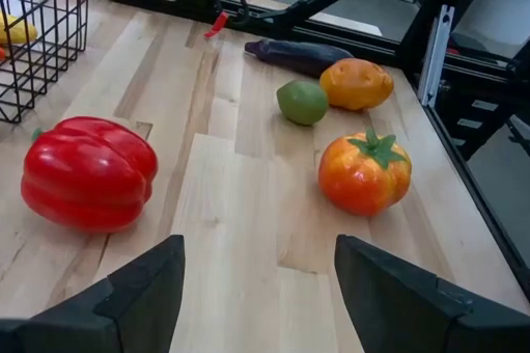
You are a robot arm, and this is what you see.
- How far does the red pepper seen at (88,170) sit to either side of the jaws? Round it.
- 0.10 m left or so.
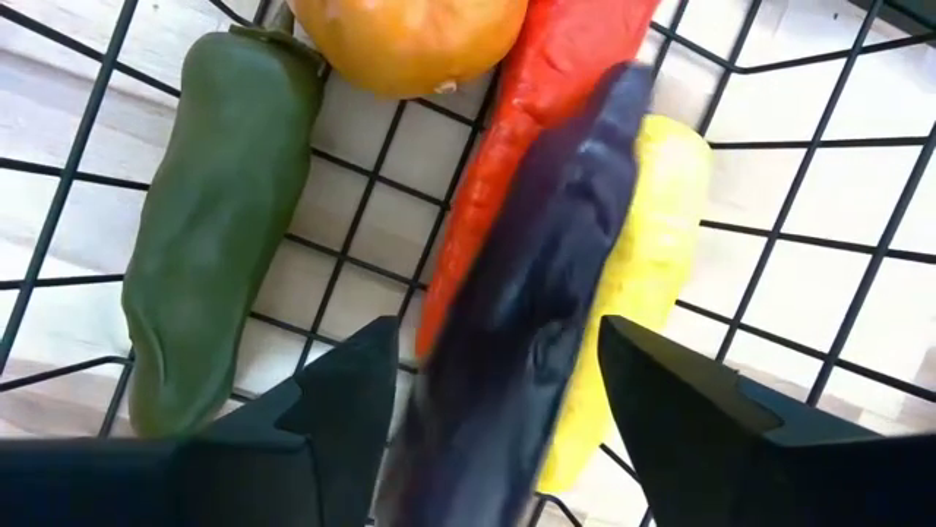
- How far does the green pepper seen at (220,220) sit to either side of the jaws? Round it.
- 0.07 m left or so.
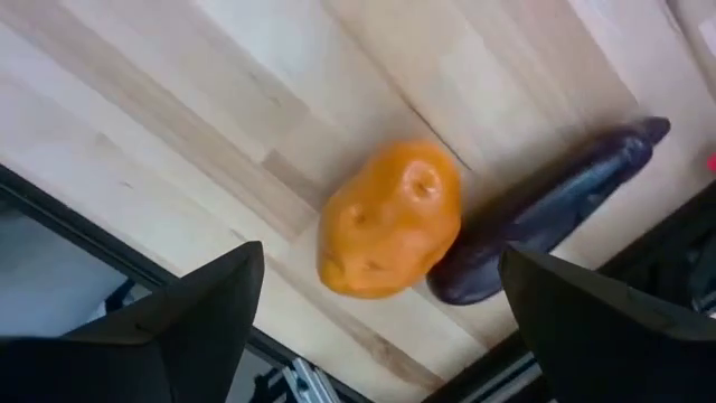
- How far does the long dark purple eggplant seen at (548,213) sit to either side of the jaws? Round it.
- 0.10 m right or so.
